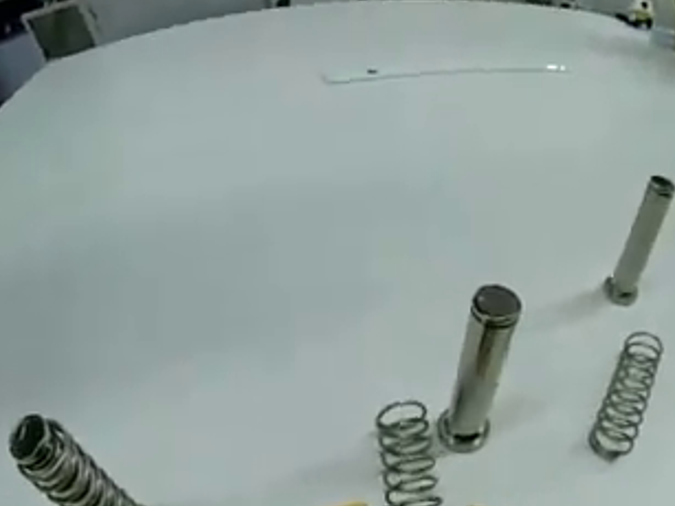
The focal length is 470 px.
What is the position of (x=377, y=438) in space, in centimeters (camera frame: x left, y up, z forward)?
(-1.1, -5.8, 13.7)

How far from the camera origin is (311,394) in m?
0.152

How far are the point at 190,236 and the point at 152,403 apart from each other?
0.100 meters

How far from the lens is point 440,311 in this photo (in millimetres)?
179

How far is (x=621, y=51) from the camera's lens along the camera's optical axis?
25.05 inches

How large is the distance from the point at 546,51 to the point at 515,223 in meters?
0.470

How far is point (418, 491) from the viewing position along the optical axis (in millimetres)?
121

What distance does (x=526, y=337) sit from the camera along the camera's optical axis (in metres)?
0.164

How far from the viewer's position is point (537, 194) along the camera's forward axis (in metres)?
0.247

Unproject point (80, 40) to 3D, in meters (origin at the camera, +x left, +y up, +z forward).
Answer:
(1.321, 1.061, 1.893)

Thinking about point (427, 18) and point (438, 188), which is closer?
point (438, 188)

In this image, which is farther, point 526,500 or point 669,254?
point 669,254

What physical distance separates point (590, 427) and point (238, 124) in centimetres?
31.5

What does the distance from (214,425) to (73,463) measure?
0.064 m

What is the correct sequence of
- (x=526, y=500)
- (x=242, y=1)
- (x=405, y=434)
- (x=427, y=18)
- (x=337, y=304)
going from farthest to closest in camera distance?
(x=242, y=1) → (x=427, y=18) → (x=337, y=304) → (x=405, y=434) → (x=526, y=500)

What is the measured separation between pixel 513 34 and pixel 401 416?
0.690 m

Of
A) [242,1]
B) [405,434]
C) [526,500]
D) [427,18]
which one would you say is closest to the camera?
[526,500]

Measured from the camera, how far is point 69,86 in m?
0.567

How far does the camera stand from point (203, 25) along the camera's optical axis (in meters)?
0.820

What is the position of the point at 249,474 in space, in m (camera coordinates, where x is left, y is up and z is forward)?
(0.029, -0.066, 0.130)

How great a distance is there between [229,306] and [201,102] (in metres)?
0.280

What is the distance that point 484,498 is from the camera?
0.117 metres

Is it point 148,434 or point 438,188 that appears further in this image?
point 438,188
